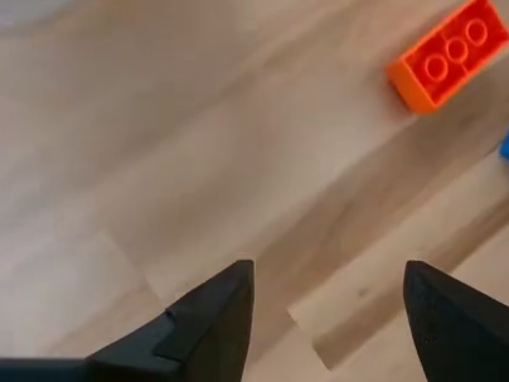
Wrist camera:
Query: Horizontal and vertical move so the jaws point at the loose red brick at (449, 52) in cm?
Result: right by 7.1 centimeters / up by 6.1 centimeters
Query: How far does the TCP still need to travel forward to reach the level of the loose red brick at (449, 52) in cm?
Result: ~13.9 centimeters
